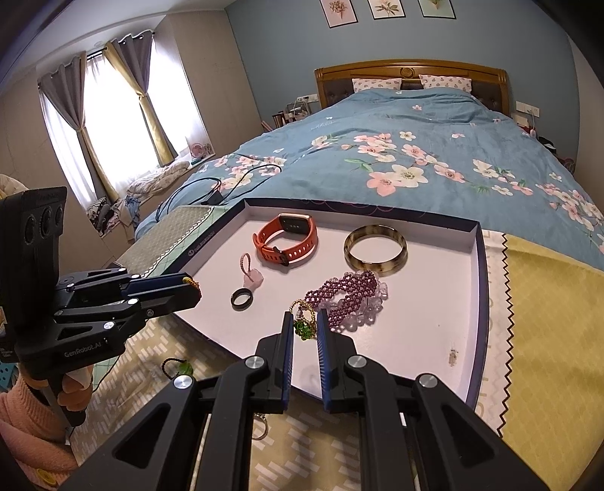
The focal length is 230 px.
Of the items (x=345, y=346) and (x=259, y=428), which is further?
(x=259, y=428)

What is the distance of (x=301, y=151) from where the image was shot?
83.8 centimetres

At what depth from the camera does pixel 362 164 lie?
490 mm

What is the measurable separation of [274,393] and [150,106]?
2.77 m

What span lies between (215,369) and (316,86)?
2.57 m

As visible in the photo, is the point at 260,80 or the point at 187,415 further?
the point at 260,80

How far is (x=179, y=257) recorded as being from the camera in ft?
0.81

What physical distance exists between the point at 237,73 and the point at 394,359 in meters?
3.07

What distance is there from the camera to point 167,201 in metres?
0.87

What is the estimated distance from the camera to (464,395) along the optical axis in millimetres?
99

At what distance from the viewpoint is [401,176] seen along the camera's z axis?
449mm

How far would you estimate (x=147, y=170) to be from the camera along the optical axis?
1.94 m

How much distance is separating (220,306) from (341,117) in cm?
141.9

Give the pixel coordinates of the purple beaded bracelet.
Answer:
(345,297)

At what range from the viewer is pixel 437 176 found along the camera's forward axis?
1.435 feet

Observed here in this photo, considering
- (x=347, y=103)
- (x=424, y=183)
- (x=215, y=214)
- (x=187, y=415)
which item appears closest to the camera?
(x=187, y=415)

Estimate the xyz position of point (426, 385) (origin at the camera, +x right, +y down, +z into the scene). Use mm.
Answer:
(41, 41, 62)

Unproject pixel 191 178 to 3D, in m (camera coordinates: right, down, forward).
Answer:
(-0.539, -0.400, 0.973)
